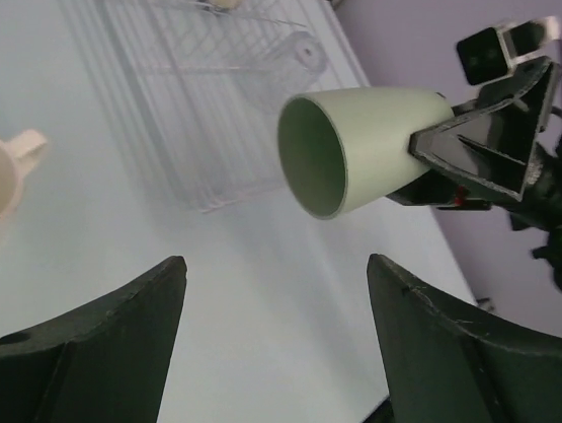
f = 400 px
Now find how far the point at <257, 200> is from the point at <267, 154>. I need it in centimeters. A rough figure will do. 8 cm
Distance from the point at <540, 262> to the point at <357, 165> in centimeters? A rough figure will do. 68 cm
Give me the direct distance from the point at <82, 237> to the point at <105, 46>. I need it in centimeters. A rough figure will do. 25 cm
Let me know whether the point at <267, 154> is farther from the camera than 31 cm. yes
